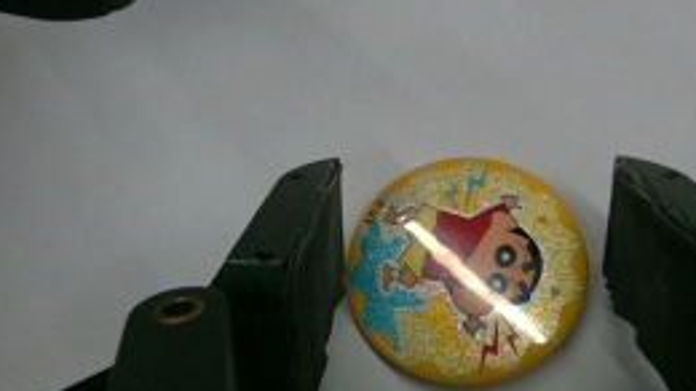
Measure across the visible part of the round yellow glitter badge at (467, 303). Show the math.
Real span: about 4.2 cm
Opposite edges: (467, 159), (467, 384)
Span in the image = 384 - 159 = 225 px
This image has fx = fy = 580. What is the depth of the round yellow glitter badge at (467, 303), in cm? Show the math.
Depth = focal length * real span / span in the image = 580 * 4.2 / 225 = 10.8 cm
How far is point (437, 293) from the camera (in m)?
0.102
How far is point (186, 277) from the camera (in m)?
0.114
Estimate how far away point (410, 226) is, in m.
0.109
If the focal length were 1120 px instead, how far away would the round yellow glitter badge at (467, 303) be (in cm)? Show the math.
Depth = focal length * real span / span in the image = 1120 * 4.2 / 225 = 20.9 cm
